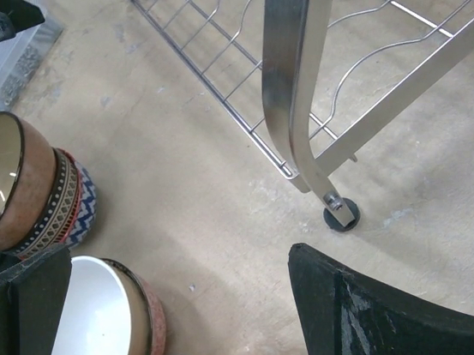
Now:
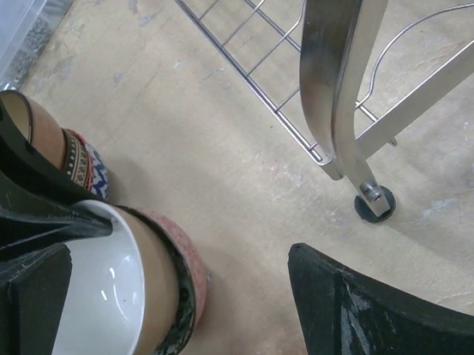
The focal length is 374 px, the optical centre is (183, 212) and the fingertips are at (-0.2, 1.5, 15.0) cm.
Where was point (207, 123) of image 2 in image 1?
[190, 144]
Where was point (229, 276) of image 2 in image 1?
[211, 286]
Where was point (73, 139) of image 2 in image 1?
[63, 157]
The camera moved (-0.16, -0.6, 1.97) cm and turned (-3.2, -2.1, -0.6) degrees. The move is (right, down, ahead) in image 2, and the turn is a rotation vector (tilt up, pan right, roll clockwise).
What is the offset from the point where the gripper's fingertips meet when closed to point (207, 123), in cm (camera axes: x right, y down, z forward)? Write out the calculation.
Same point in image 1: (190, 144)
Lens distortion: small
Corrected for the turn = (190, 144) rotated by (3.2, 2.1, 0.6) degrees = (205, 122)
Disparity in x = 205 − 207 = -2 px, too small to triangulate
Estimated depth ≈ 33.1 cm
Right of the camera = (x − centre x) × depth / focal length = (207 − 183) × 33.1 / 374 = 2.1 cm
Down from the camera = (y − centre y) × depth / focal length = (123 − 212) × 33.1 / 374 = -7.9 cm
Offset = (right, down, depth) − fingertips = (2.1, -7.9, 33.1) − (-0.2, 1.5, 15.0) = (2.3, -9.4, 18.1) cm
If I closed now, would that point be between the fingertips? no
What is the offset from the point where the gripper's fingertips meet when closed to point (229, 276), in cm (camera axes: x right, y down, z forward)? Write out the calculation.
Same point in image 1: (211, 286)
Lens distortion: small
Corrected for the turn = (211, 286) rotated by (3.2, 2.1, 0.6) degrees = (224, 265)
Disparity in y = 265 − 276 = -11 px
Pixels from centre = 265 − 212 = 53 px
Depth = (focal length × move down − pixels from centre × move ahead) / disparity = (374 × (-0.6) − 53 × 1.97) / (-11) = (-224.4 − 104.41) / (-11) = -328.81 / (-11) = 29.9 cm
Right of the camera = (x − centre x) × depth / focal length = (229 − 183) × 29.9 / 374 = 3.7 cm
Down from the camera = (y − centre y) × depth / focal length = (276 − 212) × 29.9 / 374 = 5.1 cm
Offset = (right, down, depth) − fingertips = (3.7, 5.1, 29.9) − (-0.2, 1.5, 15.0) = (3.9, 3.6, 14.9) cm
If I closed now, would that point be between the fingertips? no
